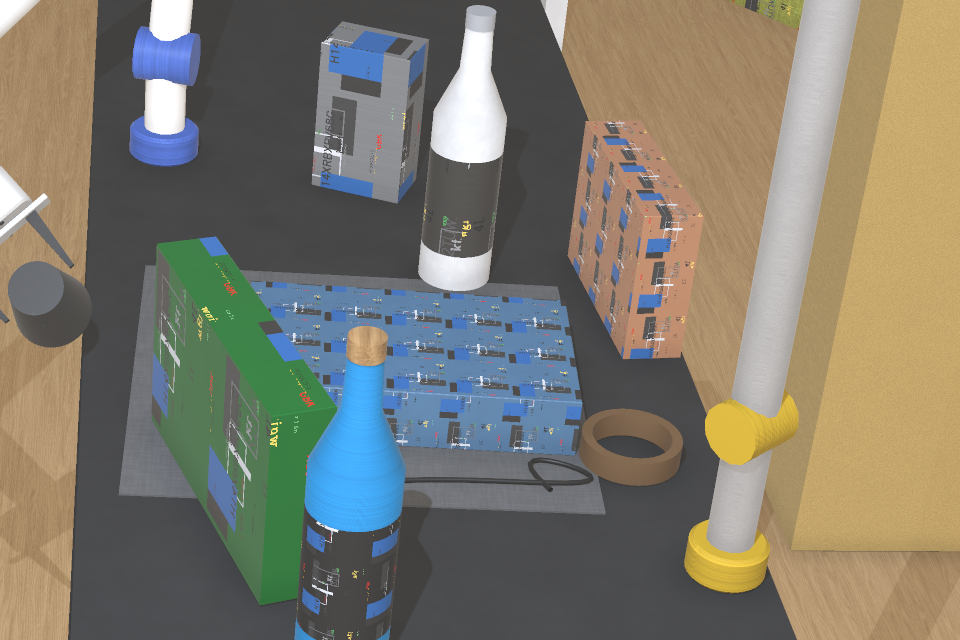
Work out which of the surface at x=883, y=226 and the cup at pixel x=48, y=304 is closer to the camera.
The cup at pixel x=48, y=304, by the look of it.
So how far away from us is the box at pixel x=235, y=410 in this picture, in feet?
Maybe 6.0 feet.
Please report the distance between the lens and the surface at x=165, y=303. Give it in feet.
Roughly 6.5 feet from the viewpoint.
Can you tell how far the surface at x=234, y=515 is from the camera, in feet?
6.2 feet.
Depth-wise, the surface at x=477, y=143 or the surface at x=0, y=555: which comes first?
The surface at x=477, y=143 is nearer the lens.
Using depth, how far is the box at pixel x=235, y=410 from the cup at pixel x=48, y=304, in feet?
About 1.0 feet.
